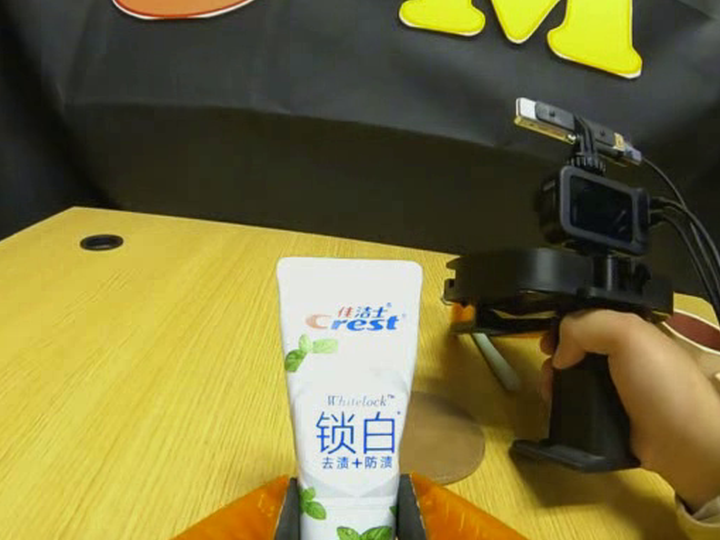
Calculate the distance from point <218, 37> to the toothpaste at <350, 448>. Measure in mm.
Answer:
approximately 559 mm
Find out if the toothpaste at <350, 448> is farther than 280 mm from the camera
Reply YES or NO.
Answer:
NO
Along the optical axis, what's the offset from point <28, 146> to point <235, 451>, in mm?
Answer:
approximately -291 mm
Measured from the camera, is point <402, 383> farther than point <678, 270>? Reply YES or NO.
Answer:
NO
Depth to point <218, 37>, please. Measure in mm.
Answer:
approximately 478 mm
